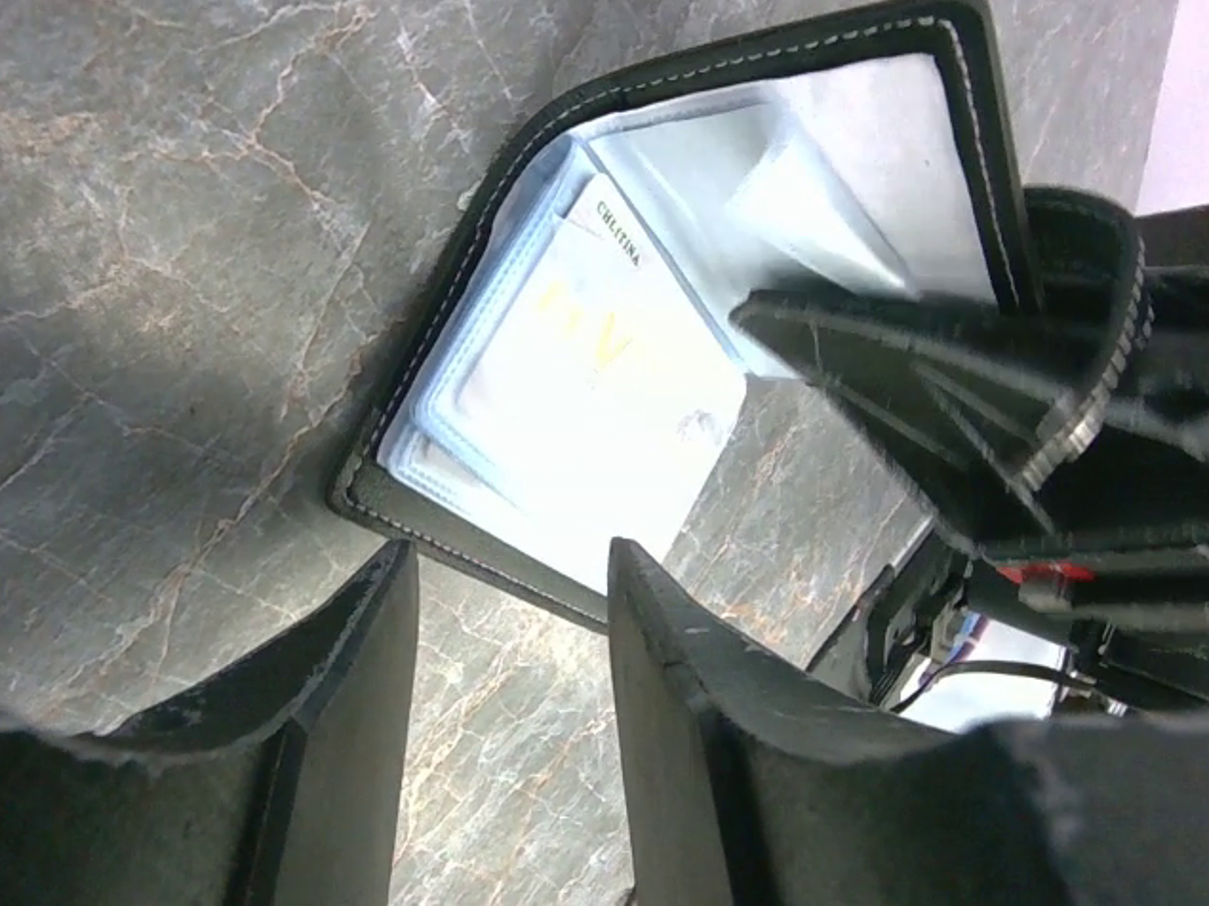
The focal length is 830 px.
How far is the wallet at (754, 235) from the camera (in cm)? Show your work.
Physical span ≈ 12.5 cm
Edge pixels: (358, 523), (995, 61)
Span in the image = √((995 − 358)² + (523 − 61)²) = 787 px
Distance = focal length × physical span ÷ span in the image = 830 × 12.5 ÷ 787 = 13.2 cm
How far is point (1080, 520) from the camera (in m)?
0.161
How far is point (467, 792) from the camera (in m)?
0.205
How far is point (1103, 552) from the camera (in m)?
0.158
